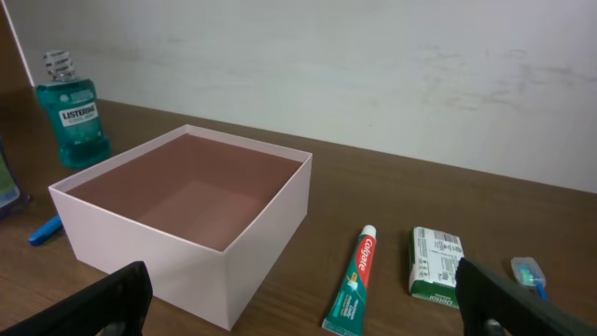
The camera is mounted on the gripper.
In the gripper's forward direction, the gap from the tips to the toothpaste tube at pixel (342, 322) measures 0.11 m.
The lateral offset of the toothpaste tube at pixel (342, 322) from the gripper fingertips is 0.04 m to the right.
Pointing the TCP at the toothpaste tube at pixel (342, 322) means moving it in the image down.
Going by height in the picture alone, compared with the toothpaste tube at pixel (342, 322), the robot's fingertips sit higher.
